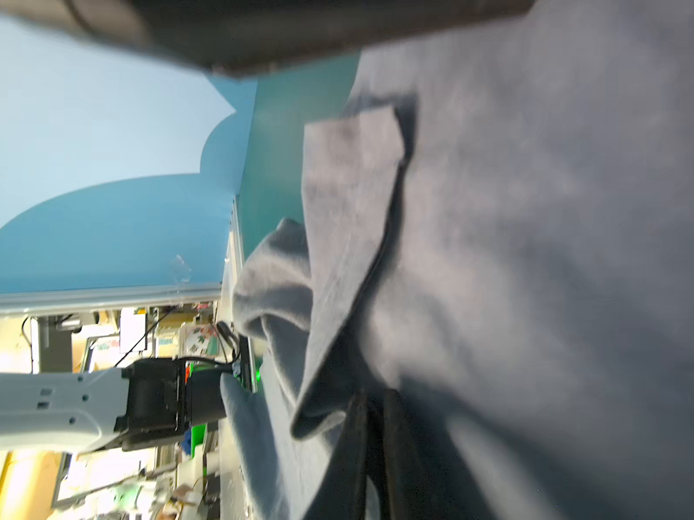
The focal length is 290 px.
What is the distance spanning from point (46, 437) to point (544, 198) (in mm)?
410

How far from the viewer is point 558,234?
5.8 centimetres

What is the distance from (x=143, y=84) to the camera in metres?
0.384

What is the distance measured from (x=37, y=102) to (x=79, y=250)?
29.5 cm

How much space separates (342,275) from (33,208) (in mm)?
627

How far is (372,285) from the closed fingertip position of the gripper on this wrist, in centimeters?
4.0

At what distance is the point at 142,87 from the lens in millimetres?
386

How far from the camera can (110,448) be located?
0.322 m

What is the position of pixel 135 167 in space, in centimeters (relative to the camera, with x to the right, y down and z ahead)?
(-32.8, -13.7, 47.8)

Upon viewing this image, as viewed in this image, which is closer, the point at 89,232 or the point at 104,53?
the point at 104,53

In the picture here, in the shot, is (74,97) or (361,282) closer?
(361,282)

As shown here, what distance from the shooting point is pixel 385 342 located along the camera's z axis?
10.7 centimetres

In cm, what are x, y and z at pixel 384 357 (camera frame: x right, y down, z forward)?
(1.4, 3.3, 10.7)

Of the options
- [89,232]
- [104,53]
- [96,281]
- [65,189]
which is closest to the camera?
[104,53]

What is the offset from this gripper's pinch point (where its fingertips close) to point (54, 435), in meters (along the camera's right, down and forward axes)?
(-0.263, 0.099, 0.192)

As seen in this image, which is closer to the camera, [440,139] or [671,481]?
[671,481]

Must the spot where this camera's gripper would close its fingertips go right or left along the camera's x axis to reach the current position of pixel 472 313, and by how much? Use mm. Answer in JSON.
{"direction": "right", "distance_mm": 27}

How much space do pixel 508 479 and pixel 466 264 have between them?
49 mm

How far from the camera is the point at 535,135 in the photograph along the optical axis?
0.060m

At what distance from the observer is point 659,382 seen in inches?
1.81

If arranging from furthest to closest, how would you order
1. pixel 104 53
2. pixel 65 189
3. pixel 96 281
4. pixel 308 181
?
pixel 96 281
pixel 65 189
pixel 104 53
pixel 308 181

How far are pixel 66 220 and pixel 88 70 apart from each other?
0.279m

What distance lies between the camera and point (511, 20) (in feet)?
0.210

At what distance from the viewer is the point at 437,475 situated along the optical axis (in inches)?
3.44

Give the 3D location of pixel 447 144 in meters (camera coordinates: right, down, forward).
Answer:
(0.029, -0.031, 0.080)

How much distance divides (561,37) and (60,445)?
0.431 metres

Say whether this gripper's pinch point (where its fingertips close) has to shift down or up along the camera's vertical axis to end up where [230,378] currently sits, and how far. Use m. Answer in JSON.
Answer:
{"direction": "down", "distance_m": 0.094}
